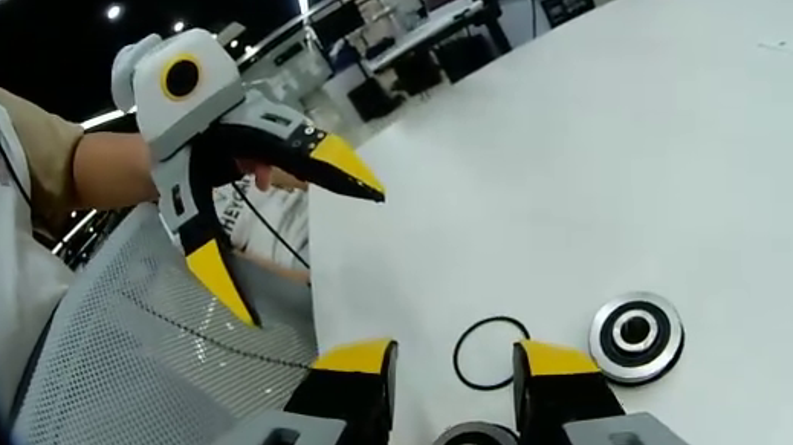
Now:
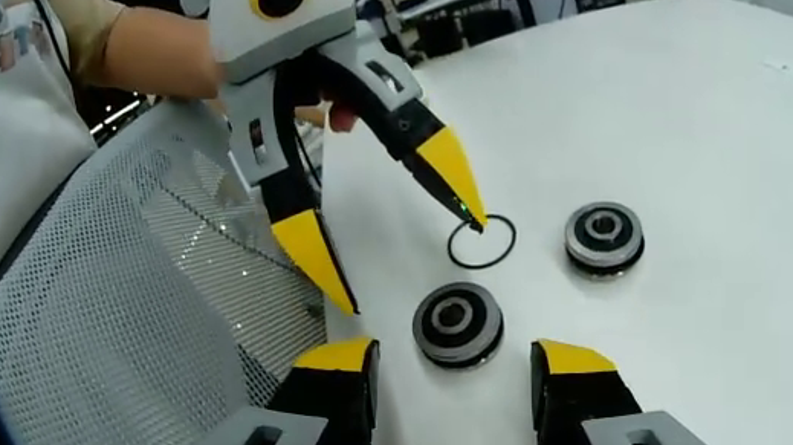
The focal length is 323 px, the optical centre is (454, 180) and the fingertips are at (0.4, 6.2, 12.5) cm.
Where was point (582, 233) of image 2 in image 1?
[610, 344]
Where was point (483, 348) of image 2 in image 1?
out of view
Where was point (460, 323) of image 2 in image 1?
out of view
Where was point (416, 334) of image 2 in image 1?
out of view
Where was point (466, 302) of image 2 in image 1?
out of view
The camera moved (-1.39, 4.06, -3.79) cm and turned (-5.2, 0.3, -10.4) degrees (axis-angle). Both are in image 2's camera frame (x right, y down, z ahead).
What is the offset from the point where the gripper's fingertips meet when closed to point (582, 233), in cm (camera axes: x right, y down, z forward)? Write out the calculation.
Match in image 1: (610, 344)
Lens distortion: too large to triangulate
Depth by eye ≈ 15.4 cm
Right of the camera ≈ 6.5 cm
Down from the camera ≈ 2.7 cm
From the fingertips = (right, down, depth) − fingertips = (6.5, 2.7, 15.4) − (0.4, 6.2, 12.5) = (6.1, -3.5, 2.9) cm
Would the fingertips close on that exact spot? no
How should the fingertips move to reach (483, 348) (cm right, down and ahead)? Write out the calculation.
Match in image 1: out of view, so can't triangulate
Depth by eye ≈ 12.5 cm
Right of the camera ≈ 1.2 cm
Down from the camera ≈ 7.2 cm
From the fingertips = (right, down, depth) − fingertips = (1.2, 7.2, 12.5) − (0.4, 6.2, 12.5) = (0.8, 1.0, 0.0) cm
Would the fingertips close on that exact spot? maybe
